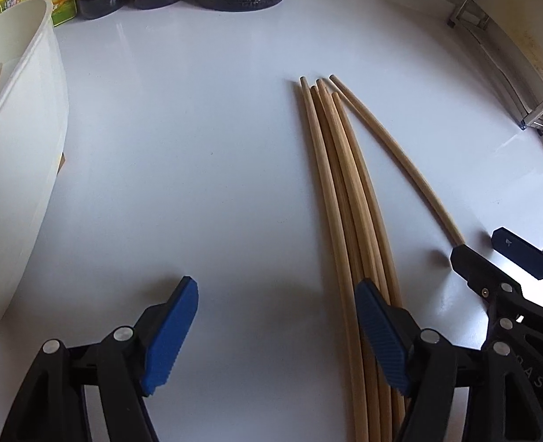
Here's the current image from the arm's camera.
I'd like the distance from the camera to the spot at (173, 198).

Somewhere near 13.6 centimeters.

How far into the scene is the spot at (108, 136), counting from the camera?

Roughly 14.3 centimeters from the viewpoint.

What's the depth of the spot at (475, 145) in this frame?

It's 18.2 centimeters away.

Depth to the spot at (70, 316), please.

Around 10.7 centimeters.

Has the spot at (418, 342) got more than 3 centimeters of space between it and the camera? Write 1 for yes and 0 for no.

1

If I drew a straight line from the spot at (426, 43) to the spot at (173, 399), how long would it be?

I'd say 39.8 centimeters.

